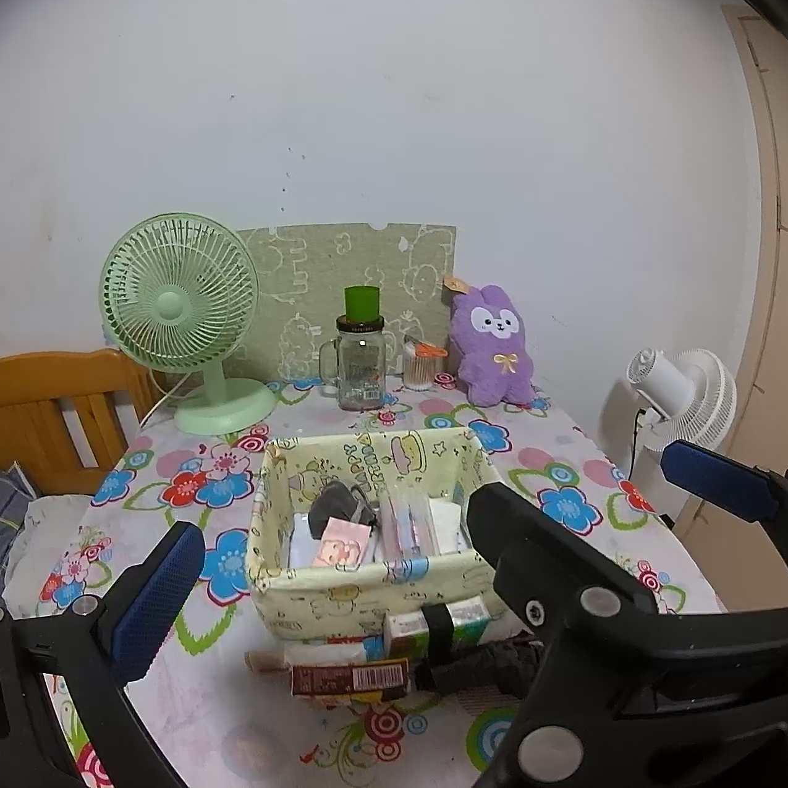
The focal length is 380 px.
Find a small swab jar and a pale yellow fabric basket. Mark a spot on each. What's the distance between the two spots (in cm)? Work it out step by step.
Small swab jar: pixel (421, 368), depth: about 64.3 cm
Pale yellow fabric basket: pixel (369, 581), depth: about 22.0 cm
Gap in the image plane: about 20.9 cm
Depth gap = 64.3 - 22.0 = 42.3 cm
Distance = sqrt(gap in the image plane^2 + depth gap^2) = sqrt(20.9^2 + 42.3^2) = 47.2 cm
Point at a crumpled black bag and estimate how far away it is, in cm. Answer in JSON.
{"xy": [480, 671], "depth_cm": 20.4}
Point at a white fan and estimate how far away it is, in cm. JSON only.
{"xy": [684, 393], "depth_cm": 59.5}
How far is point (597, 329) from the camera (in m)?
0.724
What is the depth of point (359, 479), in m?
0.364
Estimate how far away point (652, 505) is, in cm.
108.2
